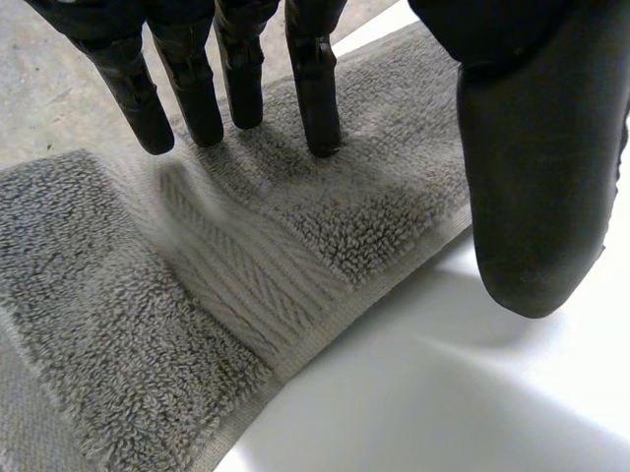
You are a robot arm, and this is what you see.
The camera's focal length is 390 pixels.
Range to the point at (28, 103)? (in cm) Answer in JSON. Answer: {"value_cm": 49.3}
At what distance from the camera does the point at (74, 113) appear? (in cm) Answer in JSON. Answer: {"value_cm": 52.2}
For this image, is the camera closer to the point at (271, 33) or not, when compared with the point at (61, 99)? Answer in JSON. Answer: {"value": false}
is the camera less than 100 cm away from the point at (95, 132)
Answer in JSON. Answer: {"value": true}
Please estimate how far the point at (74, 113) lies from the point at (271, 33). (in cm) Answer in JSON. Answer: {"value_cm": 33.5}
